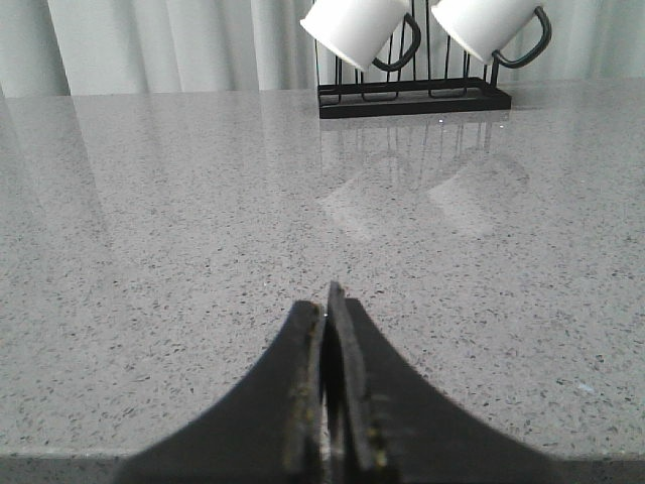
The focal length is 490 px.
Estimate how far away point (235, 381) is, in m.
0.21
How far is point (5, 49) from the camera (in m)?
0.75
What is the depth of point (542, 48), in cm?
52.7
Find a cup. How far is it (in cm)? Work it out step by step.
Pixel: (482, 25)
Endpoints: (448, 34), (550, 34)
Apparent size = 550 - 448 = 102 px
Actual size ≈ 10.4 cm
Distance from the camera = focal length × actual size / apparent size = 490 × 10.4 / 102 = 50.0 cm
